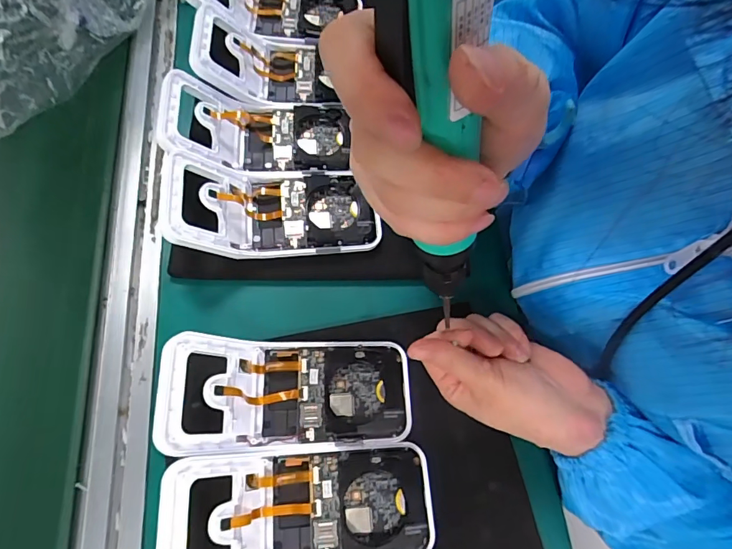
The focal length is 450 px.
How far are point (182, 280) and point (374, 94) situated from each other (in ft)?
0.973

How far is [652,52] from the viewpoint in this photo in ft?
0.790

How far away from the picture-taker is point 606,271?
0.905ft

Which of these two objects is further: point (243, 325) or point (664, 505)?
point (243, 325)

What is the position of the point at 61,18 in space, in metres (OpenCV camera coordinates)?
(-0.303, -0.254, 0.445)

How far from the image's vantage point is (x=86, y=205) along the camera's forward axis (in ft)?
1.548

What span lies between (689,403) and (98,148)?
52.7cm

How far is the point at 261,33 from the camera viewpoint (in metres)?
0.466

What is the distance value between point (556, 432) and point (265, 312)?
23.2 cm

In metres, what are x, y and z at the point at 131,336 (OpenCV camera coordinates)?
(-0.194, 0.051, 0.369)

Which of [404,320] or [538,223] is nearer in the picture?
[538,223]

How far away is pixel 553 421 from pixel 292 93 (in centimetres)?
36.2

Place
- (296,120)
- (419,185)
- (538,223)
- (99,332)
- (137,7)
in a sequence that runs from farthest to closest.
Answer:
(137,7) → (296,120) → (99,332) → (538,223) → (419,185)

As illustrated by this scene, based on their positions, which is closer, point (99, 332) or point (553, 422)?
point (553, 422)

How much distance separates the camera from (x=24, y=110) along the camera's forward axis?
16.83 inches

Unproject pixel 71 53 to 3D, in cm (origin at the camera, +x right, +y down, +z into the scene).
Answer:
(-28.9, -21.6, 43.8)

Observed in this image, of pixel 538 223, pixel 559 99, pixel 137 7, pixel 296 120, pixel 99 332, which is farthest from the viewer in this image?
pixel 137 7

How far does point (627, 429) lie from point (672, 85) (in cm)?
20.0

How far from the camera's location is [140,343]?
351 millimetres

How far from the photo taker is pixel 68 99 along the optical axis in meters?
0.447

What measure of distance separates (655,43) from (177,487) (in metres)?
0.364

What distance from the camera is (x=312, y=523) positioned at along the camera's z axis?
30.0cm

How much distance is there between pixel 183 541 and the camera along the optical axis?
0.258 m
